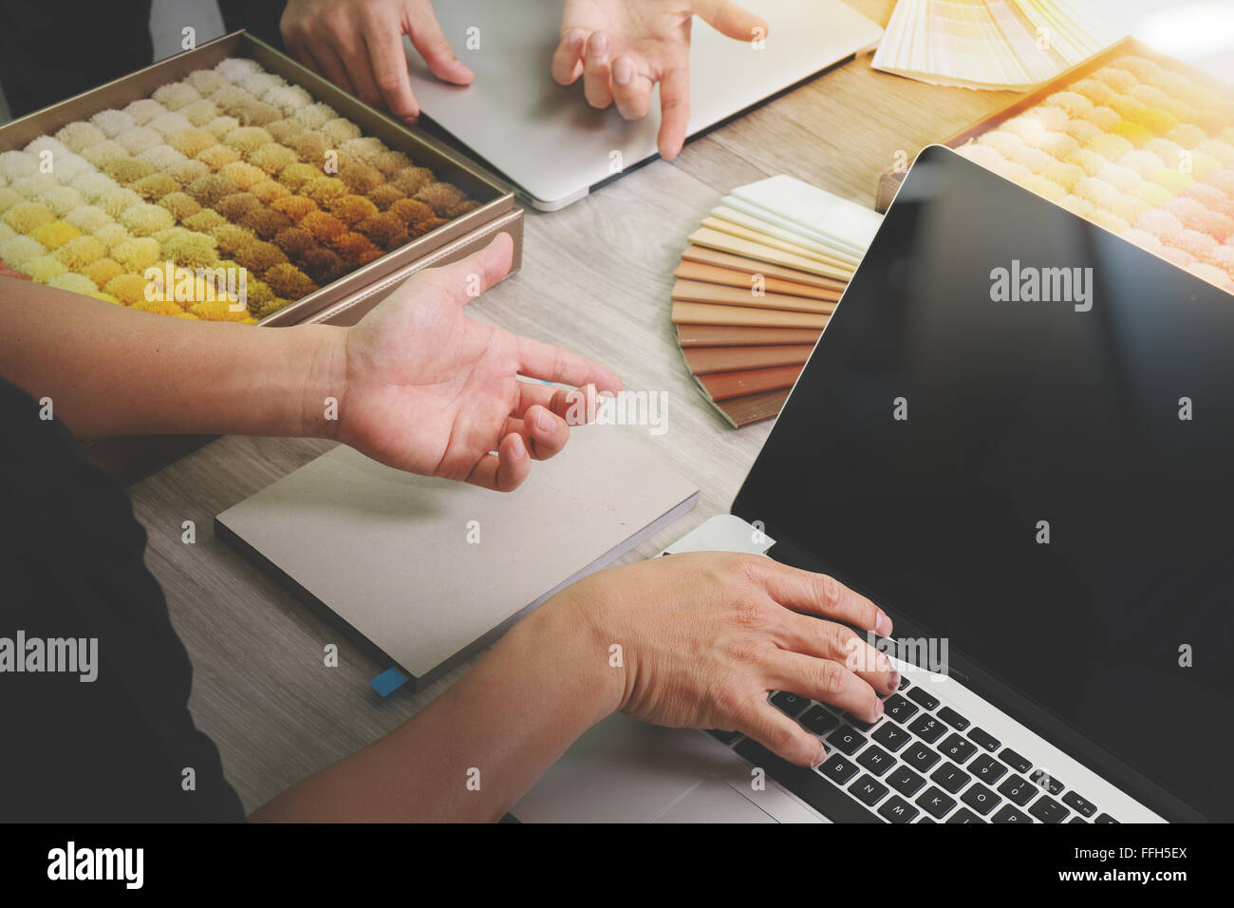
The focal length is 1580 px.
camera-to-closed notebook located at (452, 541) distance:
70.8 centimeters
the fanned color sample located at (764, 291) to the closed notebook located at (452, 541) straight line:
23.1 centimeters
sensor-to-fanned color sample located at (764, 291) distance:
83.1 centimeters
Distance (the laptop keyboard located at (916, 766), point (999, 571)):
8.7 centimeters
